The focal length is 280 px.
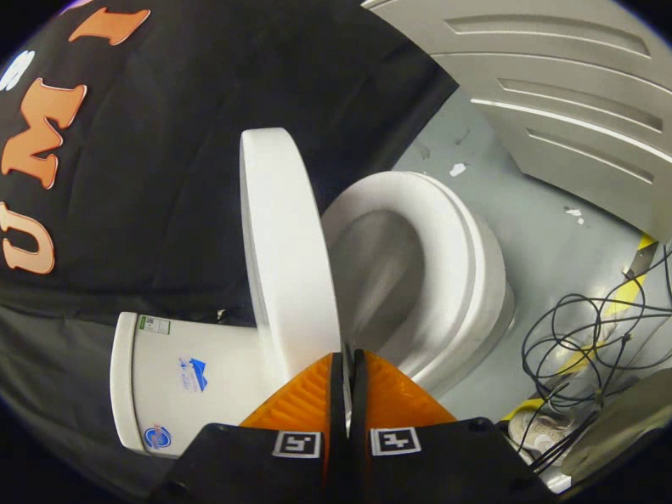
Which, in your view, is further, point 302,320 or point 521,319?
point 521,319

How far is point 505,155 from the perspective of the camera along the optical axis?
24.06 inches

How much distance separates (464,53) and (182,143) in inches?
30.39

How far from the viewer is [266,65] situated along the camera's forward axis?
0.619 m

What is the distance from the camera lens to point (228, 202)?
882mm

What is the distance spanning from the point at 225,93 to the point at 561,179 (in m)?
0.883

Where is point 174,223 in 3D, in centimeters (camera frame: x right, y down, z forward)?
(-55.6, -10.7, 84.0)

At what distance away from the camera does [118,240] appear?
2.528ft

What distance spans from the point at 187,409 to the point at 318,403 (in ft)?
1.429

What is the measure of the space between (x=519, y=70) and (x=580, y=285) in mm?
501

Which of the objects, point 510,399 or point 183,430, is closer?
point 183,430

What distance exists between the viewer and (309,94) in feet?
2.409

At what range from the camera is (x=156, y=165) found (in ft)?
2.251

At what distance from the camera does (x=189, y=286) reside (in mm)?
1033

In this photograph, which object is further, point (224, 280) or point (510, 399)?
point (224, 280)

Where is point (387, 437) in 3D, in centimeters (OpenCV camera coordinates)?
(1.5, 6.6, 6.6)

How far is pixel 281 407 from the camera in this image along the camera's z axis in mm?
91
